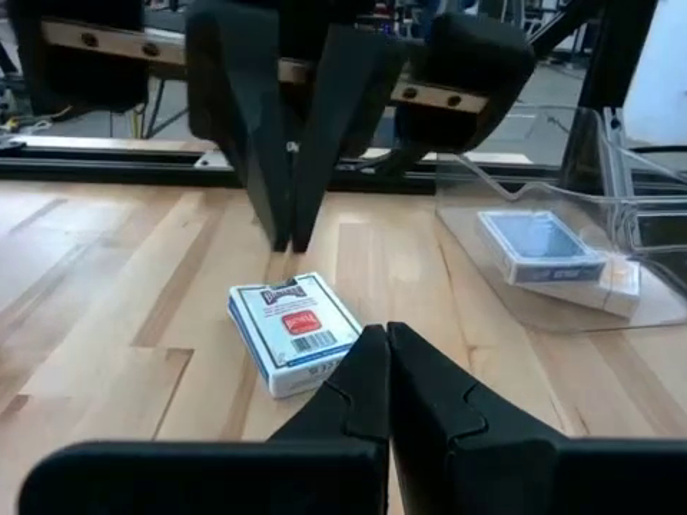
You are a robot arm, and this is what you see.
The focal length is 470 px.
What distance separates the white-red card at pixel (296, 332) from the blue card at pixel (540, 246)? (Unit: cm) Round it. They're about 19 centimeters apart.
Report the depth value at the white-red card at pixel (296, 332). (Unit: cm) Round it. Around 28 centimeters.
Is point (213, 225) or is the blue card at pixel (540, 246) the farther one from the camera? Point (213, 225) sits farther back.
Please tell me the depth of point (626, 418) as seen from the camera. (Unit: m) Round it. Roughly 0.26 meters from the viewpoint.
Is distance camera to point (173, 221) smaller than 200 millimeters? No
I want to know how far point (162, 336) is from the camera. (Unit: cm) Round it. 30 centimeters.
